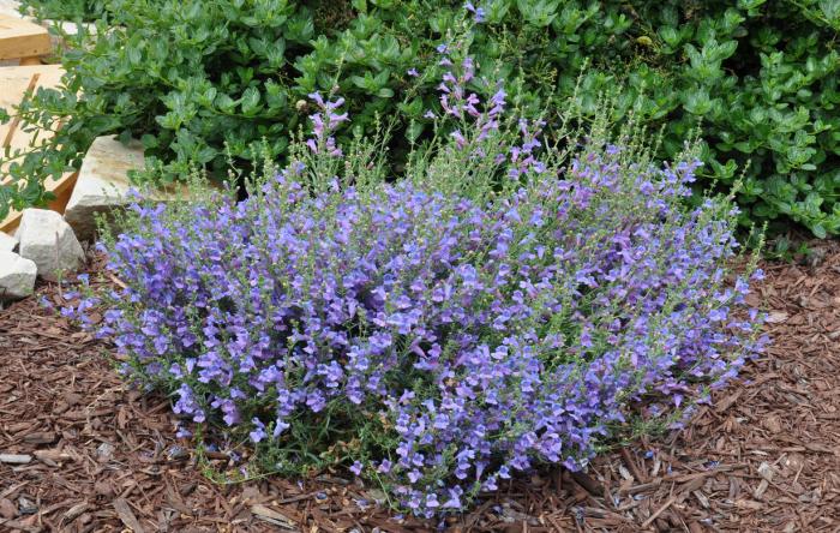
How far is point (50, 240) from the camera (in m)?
3.79
